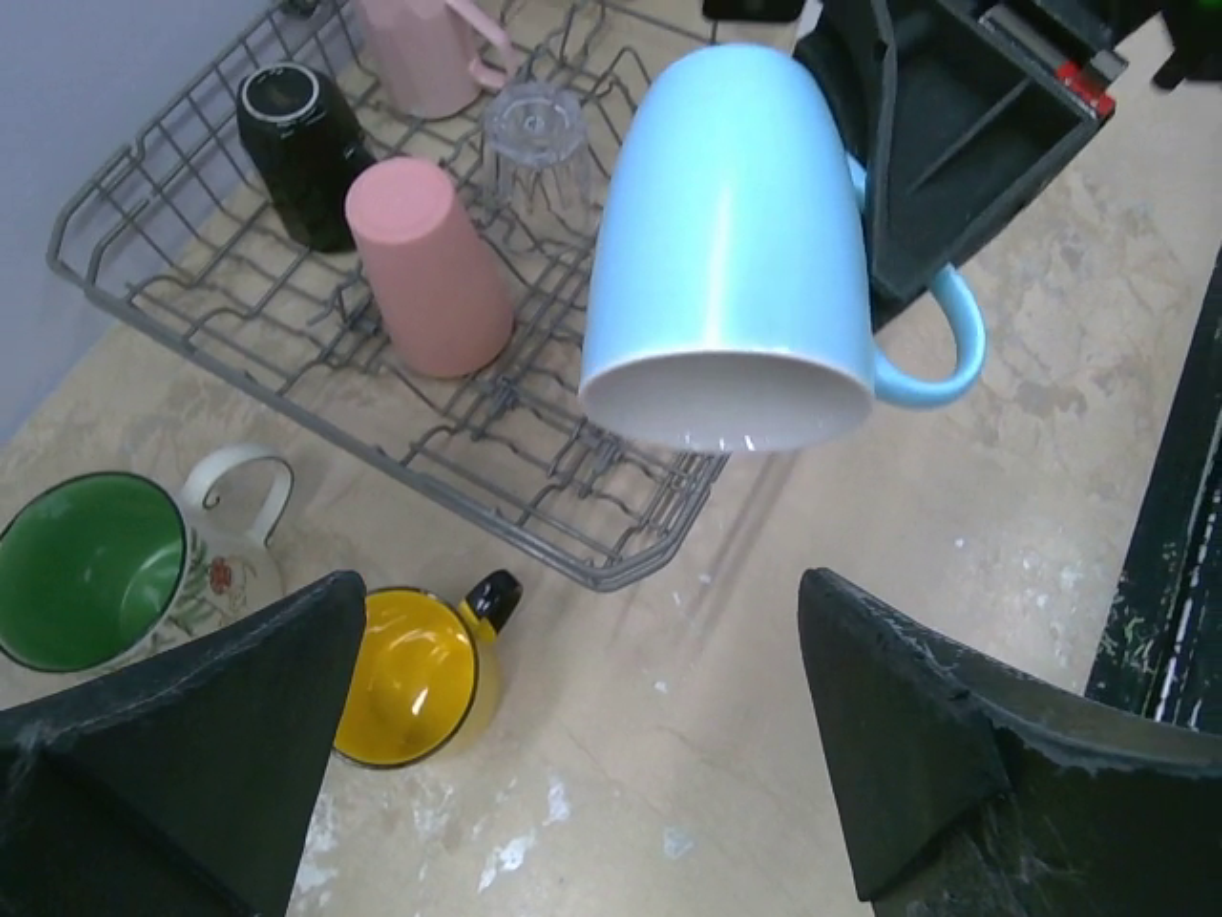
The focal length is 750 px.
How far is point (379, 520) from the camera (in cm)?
48.6
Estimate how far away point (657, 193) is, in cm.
19.8
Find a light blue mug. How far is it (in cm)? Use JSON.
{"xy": [728, 323], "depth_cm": 17.7}
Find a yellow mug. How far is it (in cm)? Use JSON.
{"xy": [426, 679], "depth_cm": 44.6}
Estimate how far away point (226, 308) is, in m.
0.541
